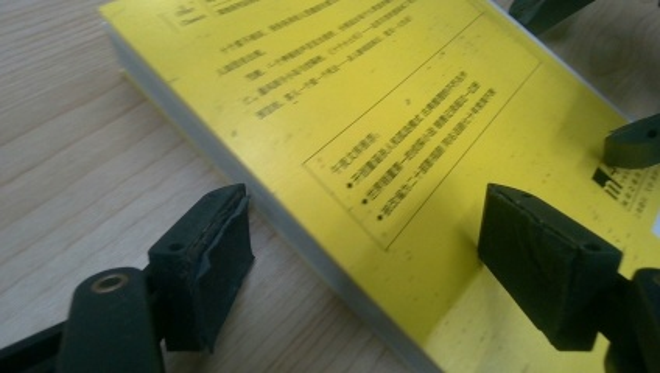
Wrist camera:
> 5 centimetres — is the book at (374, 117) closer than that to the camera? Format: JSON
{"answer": false}
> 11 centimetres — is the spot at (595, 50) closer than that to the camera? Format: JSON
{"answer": false}
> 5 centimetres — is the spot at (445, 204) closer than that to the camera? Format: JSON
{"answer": false}
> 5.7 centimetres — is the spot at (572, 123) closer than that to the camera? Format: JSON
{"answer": false}
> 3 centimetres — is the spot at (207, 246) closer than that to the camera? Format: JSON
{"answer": false}
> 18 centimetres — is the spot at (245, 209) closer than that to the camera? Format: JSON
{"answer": true}
